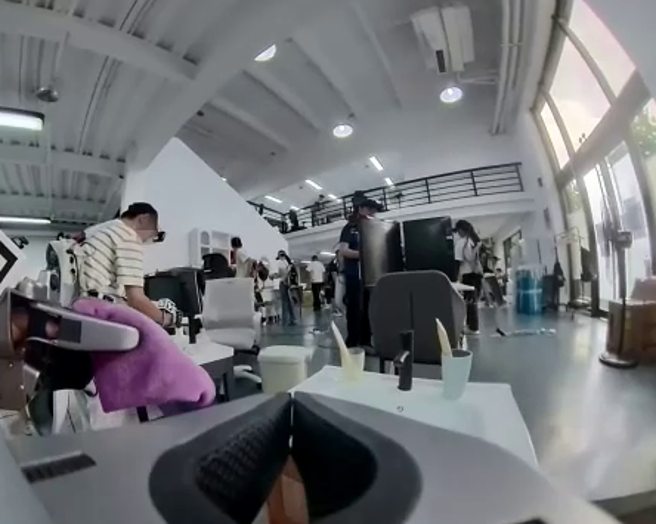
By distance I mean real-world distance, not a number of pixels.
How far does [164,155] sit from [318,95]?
4.419 metres

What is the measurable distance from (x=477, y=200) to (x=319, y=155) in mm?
4720

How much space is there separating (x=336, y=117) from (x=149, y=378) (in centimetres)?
781.2

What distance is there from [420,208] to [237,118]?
5.762 metres

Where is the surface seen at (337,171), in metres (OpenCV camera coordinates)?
(0.373, -3.056, 7.453)

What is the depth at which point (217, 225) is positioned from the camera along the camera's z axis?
13.151 ft

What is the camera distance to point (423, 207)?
5.860 metres

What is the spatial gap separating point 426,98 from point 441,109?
537 mm

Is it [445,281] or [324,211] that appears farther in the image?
[324,211]

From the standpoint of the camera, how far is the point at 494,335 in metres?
2.621

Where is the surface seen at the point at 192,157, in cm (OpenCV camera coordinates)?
(-254.0, -212.3, 369.1)

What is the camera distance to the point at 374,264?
1475mm

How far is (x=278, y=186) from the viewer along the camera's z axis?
7447mm

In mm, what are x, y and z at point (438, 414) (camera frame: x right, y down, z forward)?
(287, 366, 465)

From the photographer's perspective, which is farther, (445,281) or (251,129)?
(251,129)

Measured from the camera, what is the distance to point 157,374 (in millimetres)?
151

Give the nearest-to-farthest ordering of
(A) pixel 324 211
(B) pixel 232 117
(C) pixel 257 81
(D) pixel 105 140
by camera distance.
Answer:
1. (D) pixel 105 140
2. (C) pixel 257 81
3. (B) pixel 232 117
4. (A) pixel 324 211

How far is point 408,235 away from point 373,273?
45.2 centimetres

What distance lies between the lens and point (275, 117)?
19.964ft

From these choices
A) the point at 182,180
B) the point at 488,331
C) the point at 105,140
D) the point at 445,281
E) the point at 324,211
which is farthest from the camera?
the point at 324,211

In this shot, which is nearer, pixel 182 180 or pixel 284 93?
pixel 182 180

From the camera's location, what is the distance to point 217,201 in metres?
4.114

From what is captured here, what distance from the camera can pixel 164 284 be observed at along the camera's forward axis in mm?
1967
